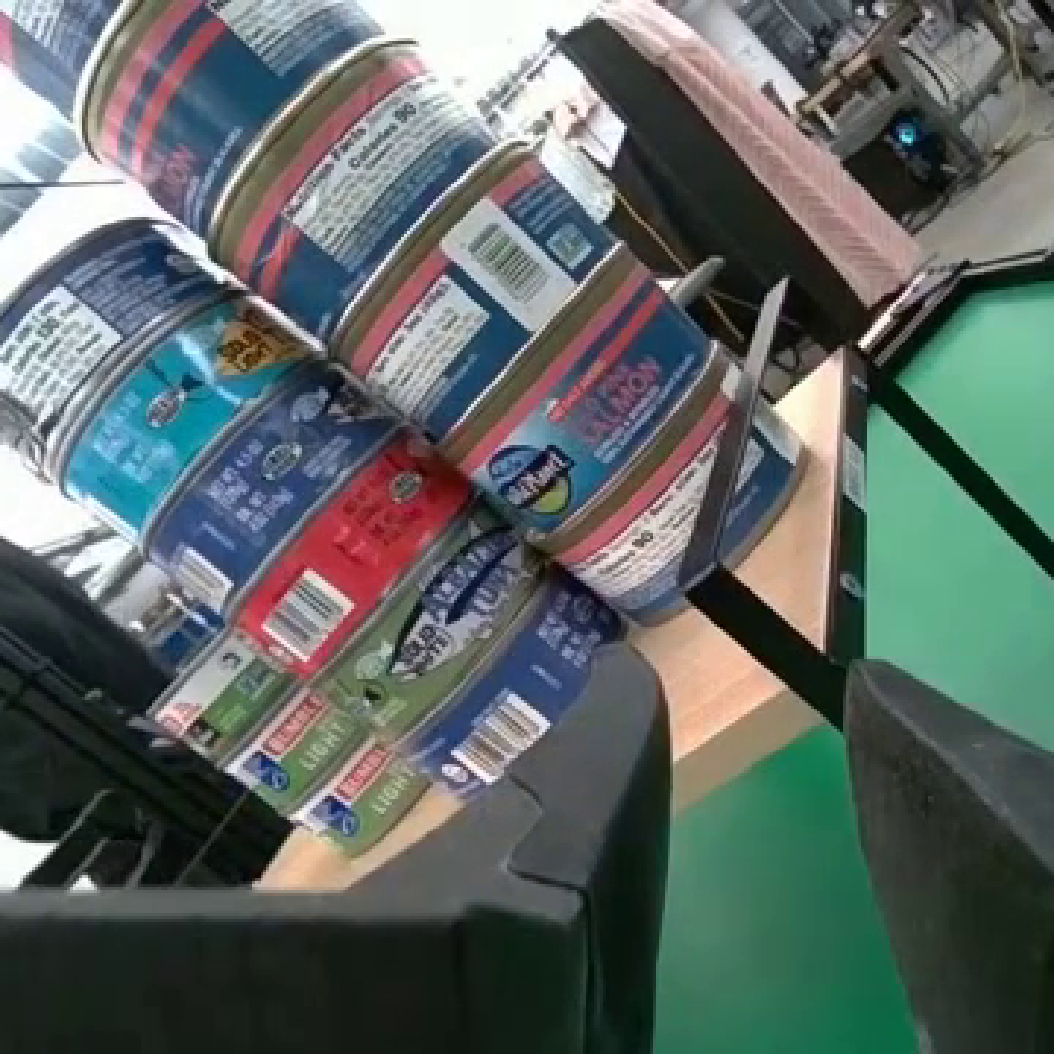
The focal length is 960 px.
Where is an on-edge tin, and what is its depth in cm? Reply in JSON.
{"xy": [209, 60], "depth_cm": 23.2}
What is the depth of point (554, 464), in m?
0.259
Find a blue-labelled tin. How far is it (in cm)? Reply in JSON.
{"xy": [314, 428], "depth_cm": 27.3}
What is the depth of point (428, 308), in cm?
24.9
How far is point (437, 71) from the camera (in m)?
0.262
